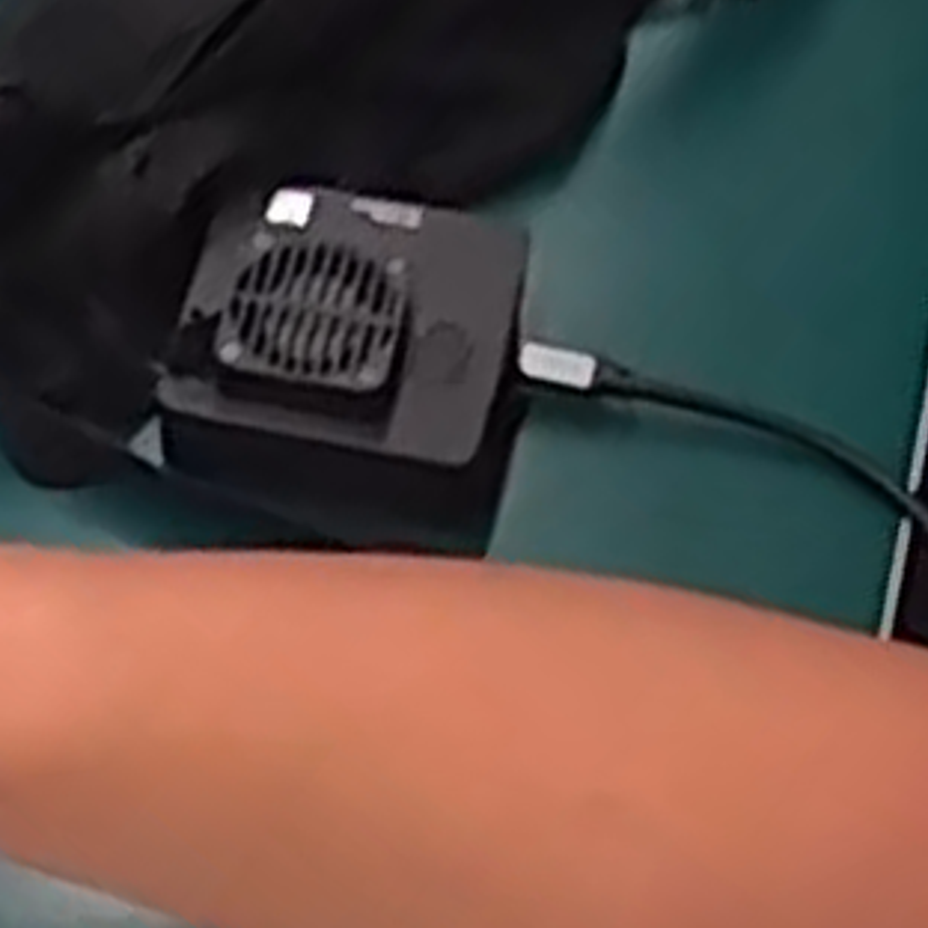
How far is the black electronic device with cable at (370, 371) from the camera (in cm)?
52.8
